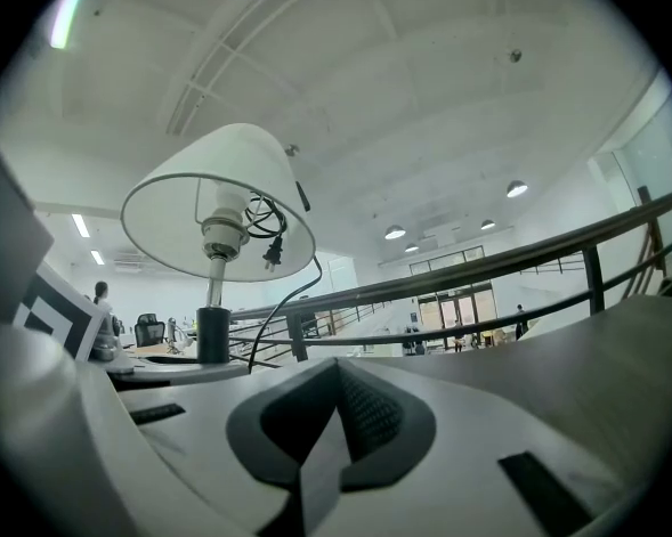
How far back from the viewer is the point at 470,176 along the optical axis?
3.487m

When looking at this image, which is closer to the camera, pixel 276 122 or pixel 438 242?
pixel 276 122

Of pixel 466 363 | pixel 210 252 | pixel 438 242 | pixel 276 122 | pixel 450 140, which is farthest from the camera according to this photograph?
pixel 438 242

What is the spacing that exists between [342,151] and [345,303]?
3.123m

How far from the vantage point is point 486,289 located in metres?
4.911

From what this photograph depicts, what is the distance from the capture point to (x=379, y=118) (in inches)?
87.34

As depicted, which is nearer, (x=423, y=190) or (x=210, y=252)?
(x=210, y=252)

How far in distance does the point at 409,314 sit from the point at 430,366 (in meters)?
6.103

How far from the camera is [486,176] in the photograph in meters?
3.409

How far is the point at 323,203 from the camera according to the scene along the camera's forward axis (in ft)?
13.761

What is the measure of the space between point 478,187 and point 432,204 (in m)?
1.484

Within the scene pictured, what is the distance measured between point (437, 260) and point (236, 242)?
7.062 m

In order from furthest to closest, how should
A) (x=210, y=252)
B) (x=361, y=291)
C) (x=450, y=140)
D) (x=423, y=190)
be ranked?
(x=423, y=190) > (x=450, y=140) > (x=361, y=291) > (x=210, y=252)

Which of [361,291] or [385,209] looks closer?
[361,291]

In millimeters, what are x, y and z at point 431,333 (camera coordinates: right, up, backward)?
(341, -232, -544)

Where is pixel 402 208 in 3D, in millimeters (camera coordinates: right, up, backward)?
(1949, 1790, -4744)

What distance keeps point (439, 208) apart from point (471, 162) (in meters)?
1.877

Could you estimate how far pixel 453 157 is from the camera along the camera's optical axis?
3.004 m

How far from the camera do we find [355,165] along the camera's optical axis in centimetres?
320.5

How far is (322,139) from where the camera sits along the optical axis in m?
2.518

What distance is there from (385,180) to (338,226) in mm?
1701

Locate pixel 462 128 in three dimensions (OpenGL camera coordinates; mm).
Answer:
(2392, 2673, -2271)

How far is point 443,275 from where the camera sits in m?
0.518
